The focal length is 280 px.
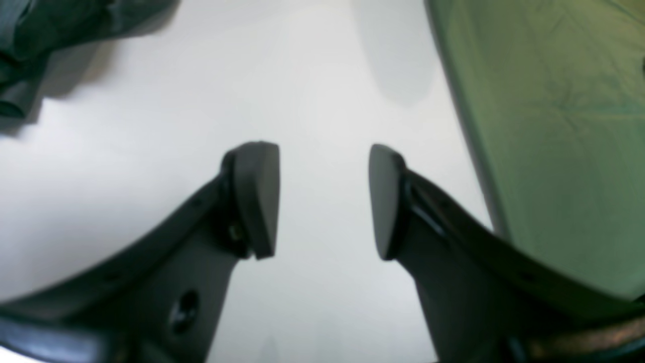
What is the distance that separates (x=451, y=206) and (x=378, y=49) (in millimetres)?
281

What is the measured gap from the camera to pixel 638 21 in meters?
0.433

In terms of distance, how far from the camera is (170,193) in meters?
0.220

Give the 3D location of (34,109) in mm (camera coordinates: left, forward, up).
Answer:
(232, 218, 58)

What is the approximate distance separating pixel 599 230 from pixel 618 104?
0.189 meters

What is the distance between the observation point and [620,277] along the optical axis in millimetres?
277

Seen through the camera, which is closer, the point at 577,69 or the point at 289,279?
the point at 289,279

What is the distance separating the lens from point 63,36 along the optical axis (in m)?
0.216

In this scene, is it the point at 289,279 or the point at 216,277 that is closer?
the point at 216,277

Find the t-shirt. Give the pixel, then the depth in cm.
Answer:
(45, 25), 20.3 cm

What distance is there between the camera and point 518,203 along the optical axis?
0.280 meters

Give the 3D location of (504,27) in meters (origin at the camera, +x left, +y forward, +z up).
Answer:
(-0.234, 0.354, 0.199)

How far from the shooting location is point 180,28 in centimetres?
26.9

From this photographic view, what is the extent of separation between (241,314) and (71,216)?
14.4 cm

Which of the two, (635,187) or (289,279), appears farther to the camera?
(635,187)

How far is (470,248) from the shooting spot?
0.201ft

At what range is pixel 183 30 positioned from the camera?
26.9 cm

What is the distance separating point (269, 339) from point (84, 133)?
218mm
